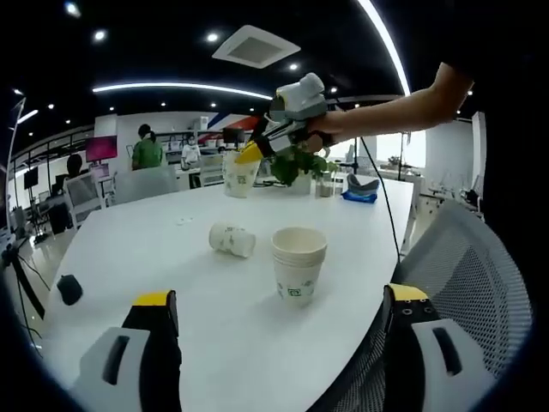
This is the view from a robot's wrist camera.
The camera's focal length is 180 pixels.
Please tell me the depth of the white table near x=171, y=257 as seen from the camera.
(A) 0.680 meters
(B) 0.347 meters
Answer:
B
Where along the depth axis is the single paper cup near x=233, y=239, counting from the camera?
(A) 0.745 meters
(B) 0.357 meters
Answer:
B
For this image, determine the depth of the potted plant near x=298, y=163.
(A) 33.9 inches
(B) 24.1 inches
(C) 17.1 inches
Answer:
A
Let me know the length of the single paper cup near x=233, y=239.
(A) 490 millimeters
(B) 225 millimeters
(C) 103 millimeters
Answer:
C
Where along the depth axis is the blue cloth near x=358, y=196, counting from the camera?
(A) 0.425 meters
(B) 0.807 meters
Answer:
B
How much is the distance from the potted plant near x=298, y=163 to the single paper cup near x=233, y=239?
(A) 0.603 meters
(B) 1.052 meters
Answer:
A
